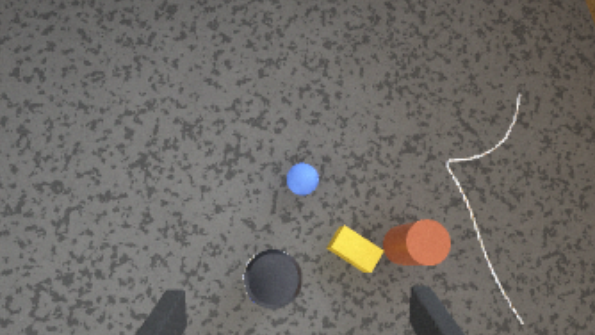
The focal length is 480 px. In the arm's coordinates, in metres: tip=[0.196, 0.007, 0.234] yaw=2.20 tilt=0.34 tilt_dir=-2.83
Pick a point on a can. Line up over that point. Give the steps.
Can: pixel (273, 278)
Going straight down, the gripper lands at: (261, 276)
Gap right in the picture ≈ 0.010 m
Gap up in the picture ≈ -0.002 m
Picture right, in the arm's axes = (cos(yaw), sin(yaw)) = (cos(2.20), sin(2.20)) = (-0.589, 0.808)
Picture up, in the arm's axes = (-sin(yaw), cos(yaw)) = (-0.808, -0.589)
Move = gap right × picture right + gap up × picture up = 0.010 × (-0.589, 0.808) + (-0.002) × (-0.808, -0.589) = (-0.004, 0.009) m
Goal = tip + move = (0.196, 0.007) + (-0.004, 0.009) = (0.192, 0.016) m
Length of the move = √((-0.004)² + 0.009²) = 0.010 m
Lined up before moving (within 0.02 m)? 0.010 < 0.02, so yes
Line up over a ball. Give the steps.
Ball: pixel (301, 179)
Going straight down, the gripper lands at: (261, 276)
Gap right in the picture ≈ 0.049 m
Gap up in the picture ≈ 0.105 m
Picture right, in the arm's axes = (cos(yaw), sin(yaw)) = (cos(2.20), sin(2.20)) = (-0.589, 0.808)
Picture up, in the arm's axes = (-sin(yaw), cos(yaw)) = (-0.808, -0.589)
Move = gap right × picture right + gap up × picture up = 0.049 × (-0.589, 0.808) + 0.105 × (-0.808, -0.589) = (-0.114, -0.022) m
Goal = tip + move = (0.196, 0.007) + (-0.114, -0.022) = (0.082, -0.015) m
Length of the move = √((-0.114)² + (-0.022)²) = 0.116 m
Lined up before moving (within 0.02 m)? 0.116 ≥ 0.02, so no
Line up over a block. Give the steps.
Block: pixel (355, 250)
Going straight down, the gripper lands at: (261, 276)
Gap right in the picture ≈ 0.109 m
Gap up in the picture ≈ 0.024 m
Picture right, in the arm's axes = (cos(yaw), sin(yaw)) = (cos(2.20), sin(2.20)) = (-0.589, 0.808)
Picture up, in the arm's axes = (-sin(yaw), cos(yaw)) = (-0.808, -0.589)
Move = gap right × picture right + gap up × picture up = 0.109 × (-0.589, 0.808) + 0.024 × (-0.808, -0.589) = (-0.084, 0.074) m
Goal = tip + move = (0.196, 0.007) + (-0.084, 0.074) = (0.112, 0.081) m
Length of the move = √((-0.084)² + 0.074²) = 0.112 m
Lined up before moving (within 0.02 m)? 0.112 ≥ 0.02, so no
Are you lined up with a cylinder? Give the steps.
Cylinder: pixel (417, 243)
Going straight down, the gripper lands at: (261, 276)
Gap right in the picture ≈ 0.164 m
Gap up in the picture ≈ 0.029 m
Picture right, in the arm's axes = (cos(yaw), sin(yaw)) = (cos(2.20), sin(2.20)) = (-0.589, 0.808)
Picture up, in the arm's axes = (-sin(yaw), cos(yaw)) = (-0.808, -0.589)
Move = gap right × picture right + gap up × picture up = 0.164 × (-0.589, 0.808) + 0.029 × (-0.808, -0.589) = (-0.120, 0.115) m
Goal = tip + move = (0.196, 0.007) + (-0.120, 0.115) = (0.076, 0.122) m
Length of the move = √((-0.120)² + 0.115²) = 0.166 m
Lined up (within 0.02 m)? 0.166 ≥ 0.02, so no
